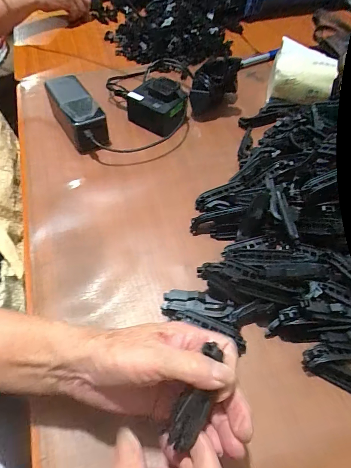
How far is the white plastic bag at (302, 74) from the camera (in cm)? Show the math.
Endpoints: (270, 73), (337, 73)
Actual size: about 11.9 cm
Apparent size = 337 - 270 = 67 px
Focal length: about 320 px
Distance from the camera = focal length * actual size / apparent size = 320 * 11.9 / 67 = 56.8 cm
